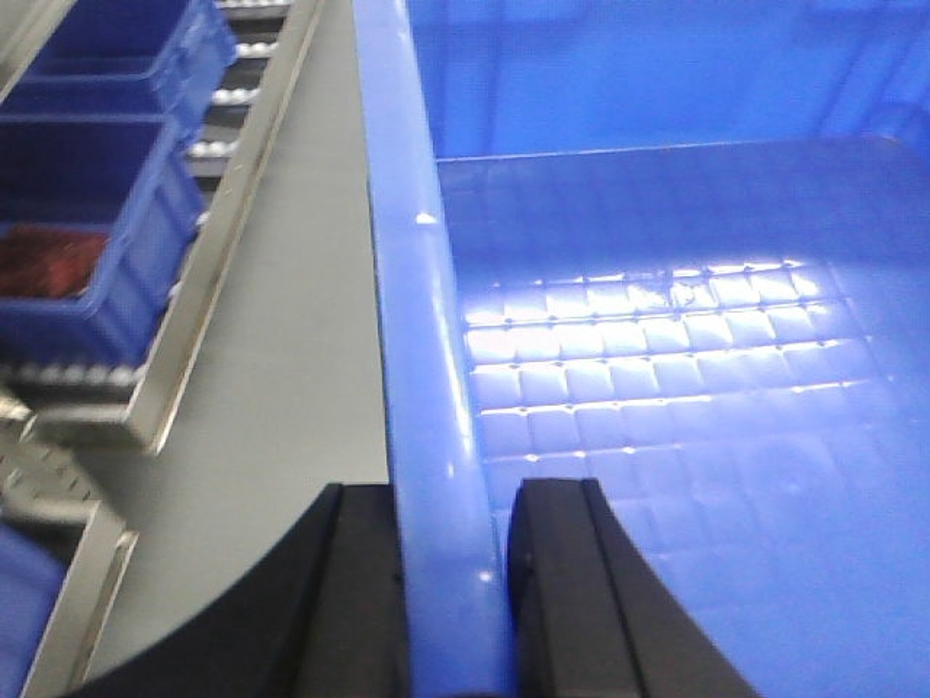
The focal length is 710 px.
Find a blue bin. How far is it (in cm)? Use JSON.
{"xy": [105, 167], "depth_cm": 123.5}
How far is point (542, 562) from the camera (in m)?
0.088
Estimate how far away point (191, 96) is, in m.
1.379
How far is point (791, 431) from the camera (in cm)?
29.8
